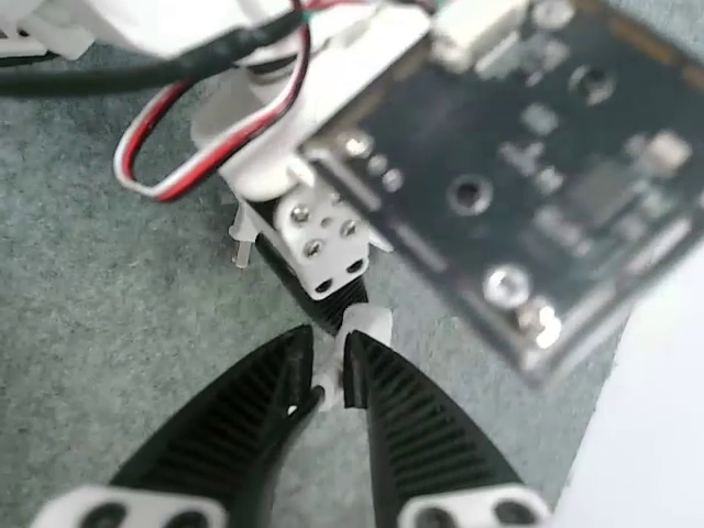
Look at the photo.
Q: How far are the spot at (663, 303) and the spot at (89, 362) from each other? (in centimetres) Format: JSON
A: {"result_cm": 46.7}
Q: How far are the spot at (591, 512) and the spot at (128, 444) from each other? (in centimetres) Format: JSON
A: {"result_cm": 41.2}
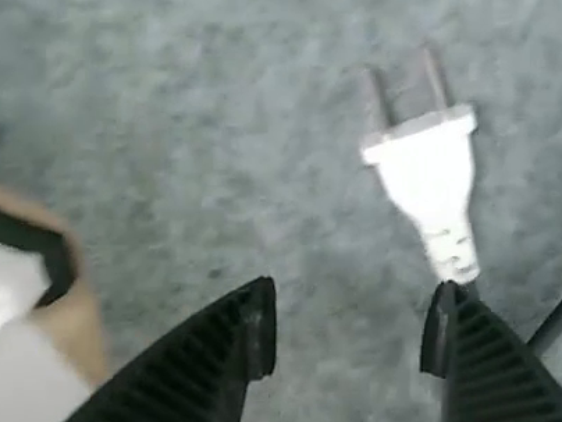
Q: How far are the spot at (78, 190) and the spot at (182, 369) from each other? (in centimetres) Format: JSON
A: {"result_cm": 6.2}
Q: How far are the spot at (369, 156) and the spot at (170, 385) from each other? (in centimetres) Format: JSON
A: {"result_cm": 6.5}
